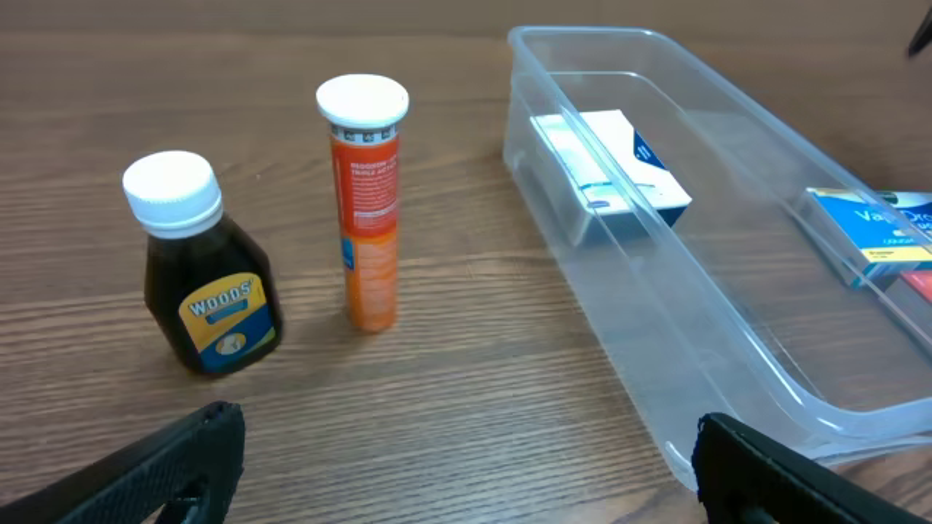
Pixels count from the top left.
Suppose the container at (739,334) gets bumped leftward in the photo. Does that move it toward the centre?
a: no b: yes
b
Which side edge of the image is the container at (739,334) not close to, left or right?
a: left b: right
a
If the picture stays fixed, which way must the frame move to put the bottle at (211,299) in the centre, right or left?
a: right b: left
b
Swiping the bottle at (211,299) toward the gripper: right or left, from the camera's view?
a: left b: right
b
